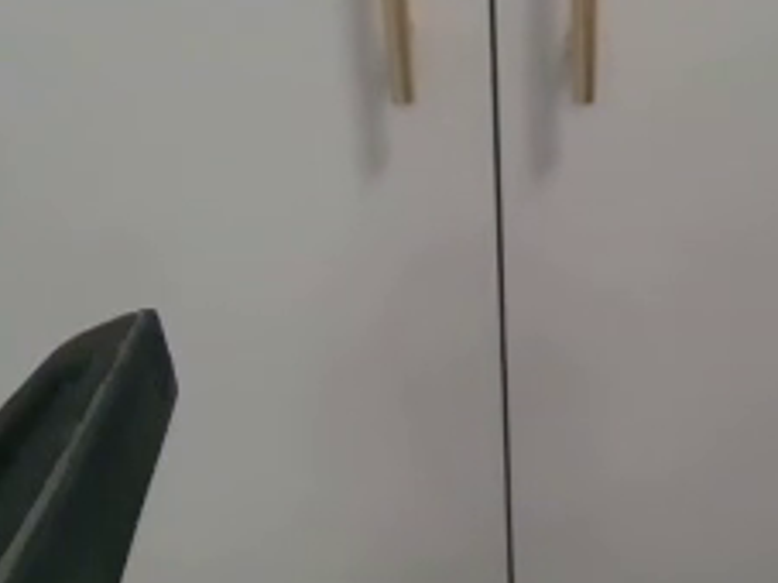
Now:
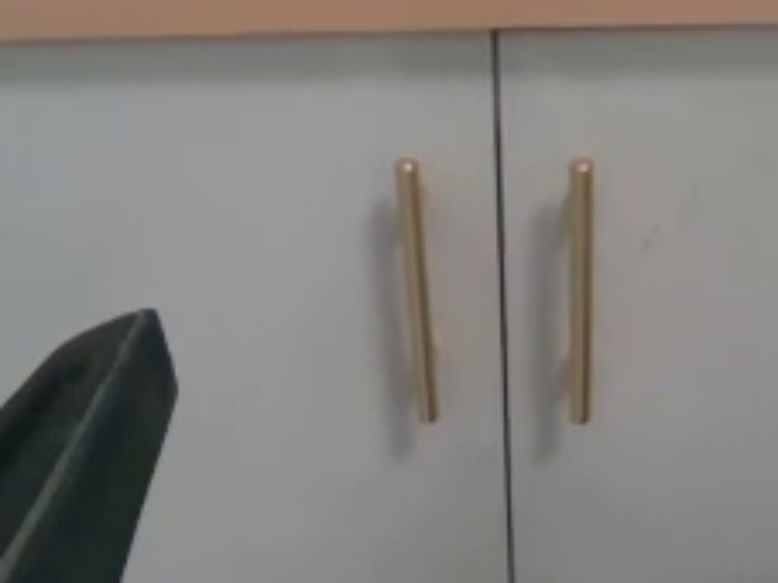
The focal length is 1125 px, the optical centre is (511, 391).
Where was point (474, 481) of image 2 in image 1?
[459, 206]
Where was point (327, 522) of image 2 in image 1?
[289, 265]
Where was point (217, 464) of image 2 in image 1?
[160, 185]
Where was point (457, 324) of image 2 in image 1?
out of view
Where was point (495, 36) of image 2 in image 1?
out of view
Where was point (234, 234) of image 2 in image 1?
out of view
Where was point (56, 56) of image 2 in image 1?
out of view
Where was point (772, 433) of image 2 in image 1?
out of view
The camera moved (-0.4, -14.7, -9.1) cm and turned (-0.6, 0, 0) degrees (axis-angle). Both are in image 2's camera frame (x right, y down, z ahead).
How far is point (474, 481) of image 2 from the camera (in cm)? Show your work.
Same point in image 1: (459, 206)
Lens distortion: small
Corrected for the turn = (459, 206) rotated by (0.6, 0, 0) degrees = (459, 194)
Shift in y = 194 - 481 = -287 px
Pixels from centre = 194 - 391 = -197 px
Depth = (focal length * move down - pixels from centre * move ahead) / shift = (1125 * (-14.7) - (-197) * (-9.1)) / (-287) = (-16537.5 - 1792.7) / (-287) = -18330.2 / (-287) = 63.9 cm
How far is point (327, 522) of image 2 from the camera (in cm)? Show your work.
Same point in image 1: (289, 265)
Lens distortion: small
Corrected for the turn = (289, 265) rotated by (0.6, 0, 0) degrees = (289, 253)
Shift in y = 253 - 522 = -269 px
Pixels from centre = 253 - 391 = -138 px
Depth = (focal length * move down - pixels from centre * move ahead) / shift = (1125 * (-14.7) - (-138) * (-9.1)) / (-269) = (-16537.5 - 1255.8) / (-269) = -17793.3 / (-269) = 66.1 cm
